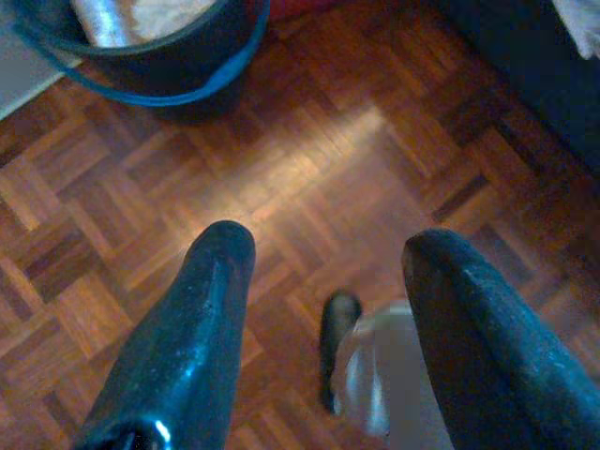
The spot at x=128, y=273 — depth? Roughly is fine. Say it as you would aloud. Sixty-six centimetres
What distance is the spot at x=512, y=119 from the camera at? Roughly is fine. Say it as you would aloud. Sixty-seven centimetres
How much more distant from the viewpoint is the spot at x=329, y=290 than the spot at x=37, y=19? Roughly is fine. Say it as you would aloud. Nineteen centimetres
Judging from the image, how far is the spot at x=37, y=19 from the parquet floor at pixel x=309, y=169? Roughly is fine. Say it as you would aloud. Forty-two centimetres
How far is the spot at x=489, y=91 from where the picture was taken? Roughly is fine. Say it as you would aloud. Sixty-seven centimetres
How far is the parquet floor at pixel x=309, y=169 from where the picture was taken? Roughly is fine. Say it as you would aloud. Sixty-six centimetres
